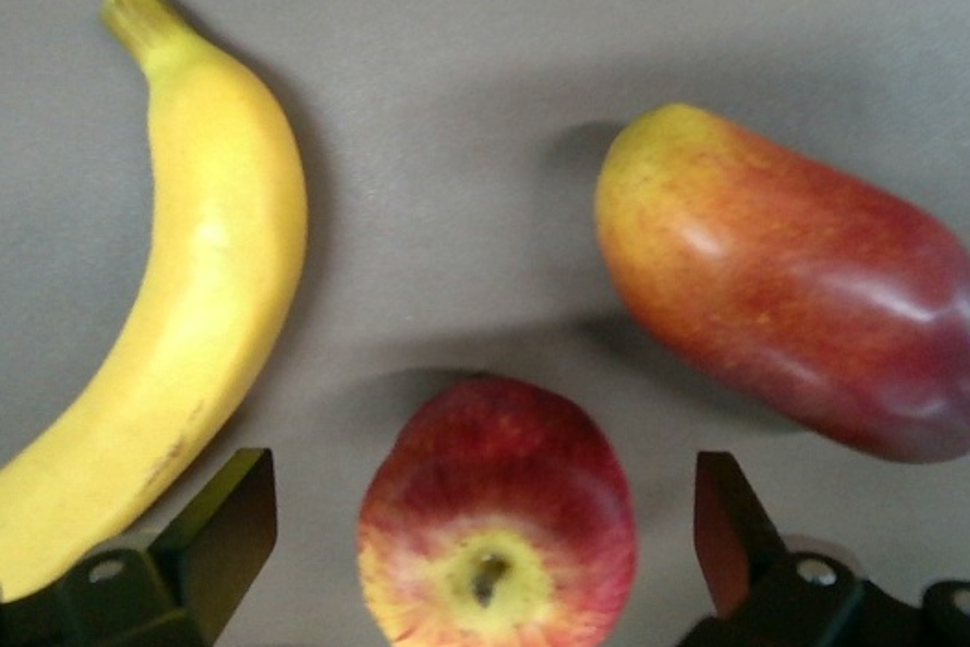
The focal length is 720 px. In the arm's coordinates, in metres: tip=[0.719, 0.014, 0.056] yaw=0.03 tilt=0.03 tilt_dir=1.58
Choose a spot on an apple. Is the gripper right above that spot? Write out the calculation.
Apple: pixel (496, 515)
Going straight down, the gripper lands at: (484, 489)
Gap right in the image ≈ 0.003 m
Gap up in the image ≈ -0.005 m
Image right, in the arm's axes = (cos(yaw), sin(yaw)) = (cos(0.03), sin(0.03)) = (1.000, 0.030)
Image up, in the arm's axes = (-sin(yaw), cos(yaw)) = (-0.030, 1.000)
Move = gap right × image right + gap up × image up = 0.003 × (1.000, 0.030) + (-0.005) × (-0.030, 1.000) = (0.003, -0.005) m
Goal = tip + move = (0.719, 0.014) + (0.003, -0.005) = (0.722, 0.009) m
Length of the move = √(0.003² + (-0.005)²) = 0.006 m
Lined up (within 0.02 m)? 0.006 < 0.02, so yes
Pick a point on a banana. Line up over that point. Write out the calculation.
Banana: pixel (194, 345)
Going straight down, the gripper lands at: (484, 489)
Gap right in the image ≈ -0.077 m
Gap up in the image ≈ 0.029 m
Image right, in the arm's axes = (cos(yaw), sin(yaw)) = (cos(0.03), sin(0.03)) = (1.000, 0.030)
Image up, in the arm's axes = (-sin(yaw), cos(yaw)) = (-0.030, 1.000)
Move = gap right × image right + gap up × image up = -0.077 × (1.000, 0.030) + 0.029 × (-0.030, 1.000) = (-0.078, 0.027) m
Goal = tip + move = (0.719, 0.014) + (-0.078, 0.027) = (0.641, 0.041) m
Length of the move = √((-0.078)² + 0.027²) = 0.083 m
Lined up already (within 0.02 m)? 0.083 ≥ 0.02, so no
